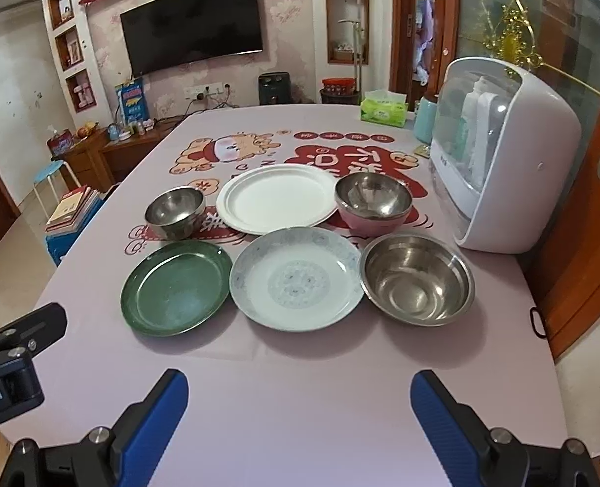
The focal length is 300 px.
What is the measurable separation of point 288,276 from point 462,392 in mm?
273

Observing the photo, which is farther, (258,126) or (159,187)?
(258,126)

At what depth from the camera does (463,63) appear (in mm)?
409

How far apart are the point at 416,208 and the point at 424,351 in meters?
0.289

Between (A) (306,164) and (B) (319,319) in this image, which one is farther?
(A) (306,164)

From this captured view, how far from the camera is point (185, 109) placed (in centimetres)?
222.3

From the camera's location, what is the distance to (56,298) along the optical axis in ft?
1.369

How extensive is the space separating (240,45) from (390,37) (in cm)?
102.2

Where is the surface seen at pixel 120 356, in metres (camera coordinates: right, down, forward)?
(-0.244, 0.143, 0.334)

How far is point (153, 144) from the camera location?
2031 millimetres

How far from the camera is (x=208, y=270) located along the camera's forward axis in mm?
427

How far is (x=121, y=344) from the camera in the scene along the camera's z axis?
34.7 cm

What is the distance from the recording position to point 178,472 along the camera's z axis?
0.748 ft

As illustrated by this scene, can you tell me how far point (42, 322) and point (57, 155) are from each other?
2768 millimetres

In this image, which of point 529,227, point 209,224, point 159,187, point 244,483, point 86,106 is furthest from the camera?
point 86,106

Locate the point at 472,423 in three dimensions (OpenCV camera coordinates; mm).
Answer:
(53, 52, 69)

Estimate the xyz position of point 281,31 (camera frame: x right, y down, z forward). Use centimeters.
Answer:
(-12.8, -153.4, 177.4)

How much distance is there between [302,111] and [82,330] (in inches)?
34.72

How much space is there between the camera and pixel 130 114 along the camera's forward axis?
211.1cm

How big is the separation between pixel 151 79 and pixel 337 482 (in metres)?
2.752

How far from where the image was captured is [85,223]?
1067 mm

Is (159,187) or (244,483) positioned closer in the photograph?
(244,483)

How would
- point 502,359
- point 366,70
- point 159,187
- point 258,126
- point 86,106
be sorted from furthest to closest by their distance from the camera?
point 86,106, point 366,70, point 258,126, point 159,187, point 502,359
